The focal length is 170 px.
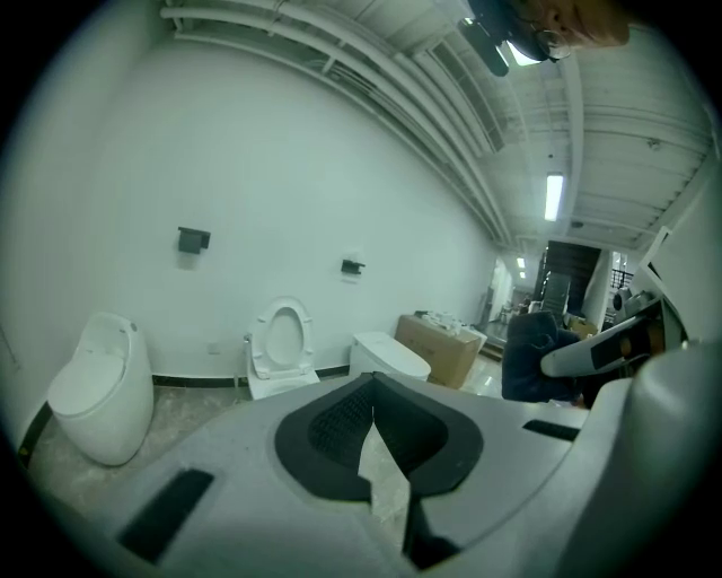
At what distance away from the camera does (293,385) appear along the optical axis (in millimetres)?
807

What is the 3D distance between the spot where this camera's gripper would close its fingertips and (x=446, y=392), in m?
0.046

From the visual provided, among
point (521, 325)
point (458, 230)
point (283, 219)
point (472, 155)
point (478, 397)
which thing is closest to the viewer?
point (478, 397)

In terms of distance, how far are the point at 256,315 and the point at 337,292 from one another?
663 millimetres

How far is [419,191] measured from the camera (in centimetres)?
176.8

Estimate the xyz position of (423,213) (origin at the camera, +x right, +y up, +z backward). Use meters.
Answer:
(0.669, 0.901, -1.890)

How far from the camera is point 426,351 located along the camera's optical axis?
5.422 ft

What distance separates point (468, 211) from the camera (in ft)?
8.523

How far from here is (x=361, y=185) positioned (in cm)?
135.0

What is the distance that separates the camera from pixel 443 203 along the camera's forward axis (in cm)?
209.9

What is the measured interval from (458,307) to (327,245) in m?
2.750

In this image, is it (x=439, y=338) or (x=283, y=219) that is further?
(x=439, y=338)

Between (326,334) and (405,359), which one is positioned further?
(326,334)

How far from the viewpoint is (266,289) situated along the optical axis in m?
1.092

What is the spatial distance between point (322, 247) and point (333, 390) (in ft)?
4.250

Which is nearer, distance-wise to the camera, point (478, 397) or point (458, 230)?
point (478, 397)

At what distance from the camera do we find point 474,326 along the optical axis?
3.740m

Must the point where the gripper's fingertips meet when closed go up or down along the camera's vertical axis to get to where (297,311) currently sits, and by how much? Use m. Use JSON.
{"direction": "down", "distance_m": 0.073}

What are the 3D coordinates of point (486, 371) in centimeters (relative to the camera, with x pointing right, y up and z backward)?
(183.6, -127.8, -216.7)

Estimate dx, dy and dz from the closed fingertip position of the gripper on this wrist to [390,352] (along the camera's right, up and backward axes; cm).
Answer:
(17.7, -45.1, -118.9)

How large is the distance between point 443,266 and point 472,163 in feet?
4.636

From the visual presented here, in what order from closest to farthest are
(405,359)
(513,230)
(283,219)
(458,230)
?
(283,219), (405,359), (458,230), (513,230)

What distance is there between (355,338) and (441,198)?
209.0 centimetres

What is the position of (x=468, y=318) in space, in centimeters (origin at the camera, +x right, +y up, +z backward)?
(229.6, -67.6, -352.2)

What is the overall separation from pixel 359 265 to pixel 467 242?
7.722 feet

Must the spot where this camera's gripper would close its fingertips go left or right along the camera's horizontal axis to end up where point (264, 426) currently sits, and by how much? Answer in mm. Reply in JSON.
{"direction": "left", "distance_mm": 47}

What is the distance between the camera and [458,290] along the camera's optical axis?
2.866 metres
